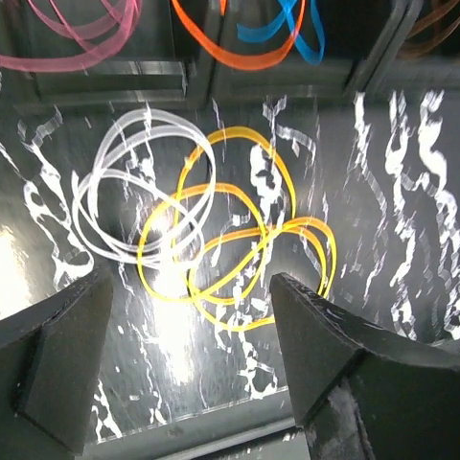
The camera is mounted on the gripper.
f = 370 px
- Is the gripper to the right or left of the black three-compartment tray located at (162, 69) in the image?
= right
- Is the black divided tray located at (360, 28) positioned on the left of my jaws? True or false?
= false
- Is the gripper's fingertip position short of the black divided tray located at (360, 28) after moving 400 mm forward? True or false?
= false
